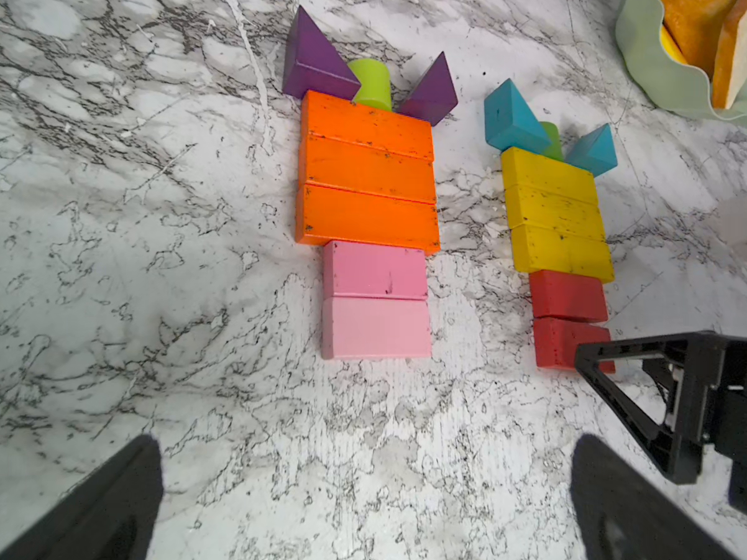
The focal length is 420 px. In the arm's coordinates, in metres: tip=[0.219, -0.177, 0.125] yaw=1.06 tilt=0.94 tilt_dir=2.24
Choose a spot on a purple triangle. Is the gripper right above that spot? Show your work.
Purple triangle: pixel (314, 64)
Where the gripper would land: (241, 424)
Gap right in the image ~ 0.018 m
Gap up in the image ~ 0.176 m
Image right, in the arm's axes = (cos(yaw), sin(yaw)) = (cos(1.06), sin(1.06)) = (0.489, 0.872)
Image up, in the arm's axes = (-sin(yaw), cos(yaw)) = (-0.872, 0.489)
Move = gap right * image right + gap up * image up = 0.018 * (0.489, 0.872) + 0.176 * (-0.872, 0.489) = (-0.145, 0.102) m
Target = tip + move = (0.219, -0.177) + (-0.145, 0.102) = (0.074, -0.075) m
Distance to move = sqrt((-0.145)**2 + 0.102**2) = 0.177 m
Lined up (within 0.02 m)? 0.177 >= 0.02, so no
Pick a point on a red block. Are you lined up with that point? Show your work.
Red block: pixel (566, 295)
Where the gripper would land: (241, 424)
Gap right in the image ~ 0.212 m
Gap up in the image ~ 0.070 m
Image right, in the arm's axes = (cos(yaw), sin(yaw)) = (cos(1.06), sin(1.06)) = (0.489, 0.872)
Image up, in the arm's axes = (-sin(yaw), cos(yaw)) = (-0.872, 0.489)
Move = gap right * image right + gap up * image up = 0.212 * (0.489, 0.872) + 0.070 * (-0.872, 0.489) = (0.043, 0.219) m
Target = tip + move = (0.219, -0.177) + (0.043, 0.219) = (0.262, 0.042) m
Distance to move = sqrt(0.043**2 + 0.219**2) = 0.223 m
Lined up (within 0.02 m)? 0.223 >= 0.02, so no
